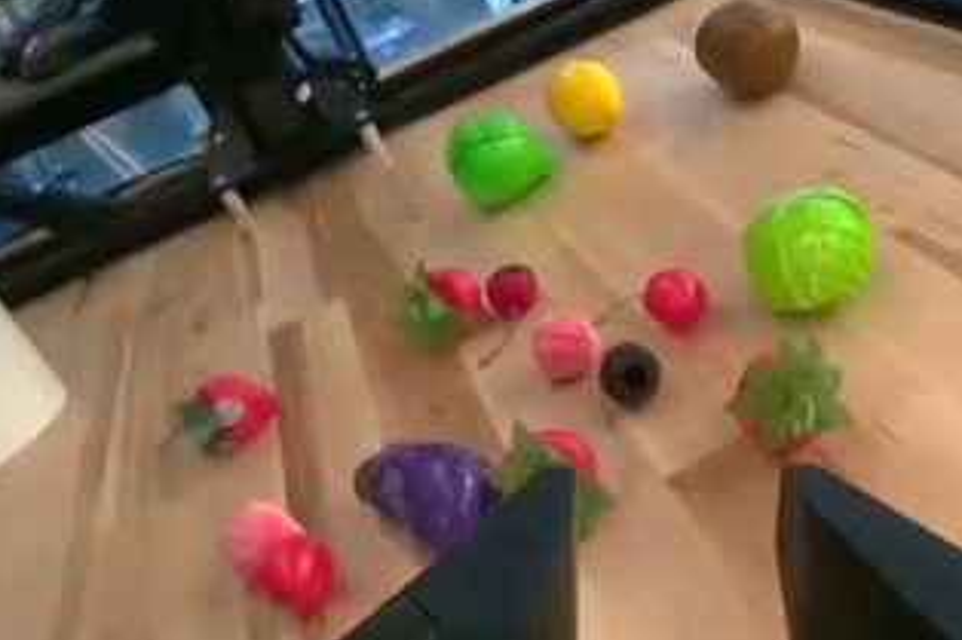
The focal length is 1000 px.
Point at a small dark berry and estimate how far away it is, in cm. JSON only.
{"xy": [632, 368], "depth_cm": 36.8}
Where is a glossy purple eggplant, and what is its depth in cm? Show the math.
Pixel: (424, 476)
Opposite edges: (400, 522), (455, 445)
Size in pixels = sqrt((455 - 400)^2 + (522 - 445)^2) = 95 px
Real size ≈ 3.3 cm
Distance from the camera = focal length * real size / size in pixels = 1000 * 3.3 / 95 = 34.7 cm
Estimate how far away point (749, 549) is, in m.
0.299
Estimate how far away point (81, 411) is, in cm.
52.8
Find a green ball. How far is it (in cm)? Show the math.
Pixel: (810, 240)
Opposite edges: (746, 249), (871, 249)
Size in pixels = 871 - 746 = 125 px
Real size ≈ 4.5 cm
Distance from the camera = focal length * real size / size in pixels = 1000 * 4.5 / 125 = 36.0 cm
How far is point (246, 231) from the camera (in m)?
0.663
